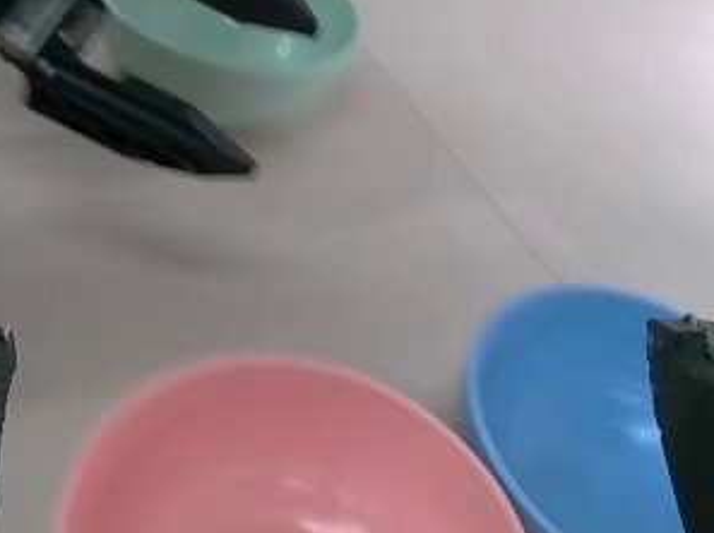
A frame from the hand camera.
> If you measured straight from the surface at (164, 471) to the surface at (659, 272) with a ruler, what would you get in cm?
roughly 28.4 centimetres
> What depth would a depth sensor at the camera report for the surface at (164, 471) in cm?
Roughly 28.7 centimetres.
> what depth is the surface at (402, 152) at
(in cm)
The depth is 47.8 centimetres.
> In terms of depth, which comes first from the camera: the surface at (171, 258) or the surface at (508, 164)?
The surface at (171, 258) is closer.
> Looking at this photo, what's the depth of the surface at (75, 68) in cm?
Looks like 30.3 centimetres.
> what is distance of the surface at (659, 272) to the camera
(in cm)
That's 47.6 centimetres.
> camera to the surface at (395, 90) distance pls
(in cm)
That's 51.3 centimetres.
